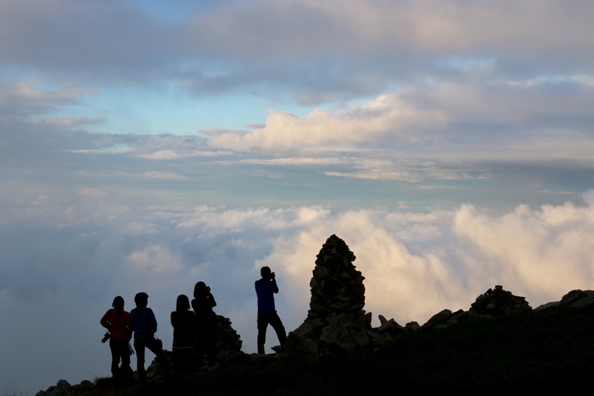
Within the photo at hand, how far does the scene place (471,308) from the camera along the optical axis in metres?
18.6

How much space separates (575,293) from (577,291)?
0.37 feet

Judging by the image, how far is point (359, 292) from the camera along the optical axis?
20609 millimetres

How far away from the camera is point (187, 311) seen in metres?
13.4

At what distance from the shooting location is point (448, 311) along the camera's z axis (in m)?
18.2

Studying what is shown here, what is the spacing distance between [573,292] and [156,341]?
13.6m

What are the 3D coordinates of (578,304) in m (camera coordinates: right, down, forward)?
(9.02, 3.42, 16.80)

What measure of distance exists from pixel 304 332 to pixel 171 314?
734 cm

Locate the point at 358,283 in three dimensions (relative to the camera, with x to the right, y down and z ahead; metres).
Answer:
(2.43, 3.35, 20.61)

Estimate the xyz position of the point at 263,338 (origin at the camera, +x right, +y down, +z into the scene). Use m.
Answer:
(-1.07, 4.44, 16.53)

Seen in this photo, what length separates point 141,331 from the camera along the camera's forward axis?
13297 mm

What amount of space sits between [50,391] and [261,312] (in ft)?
28.0

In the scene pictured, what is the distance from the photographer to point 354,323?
18562mm

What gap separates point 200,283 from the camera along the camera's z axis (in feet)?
46.9

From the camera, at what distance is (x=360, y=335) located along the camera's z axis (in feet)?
53.7

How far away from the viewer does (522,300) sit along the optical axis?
18469 mm
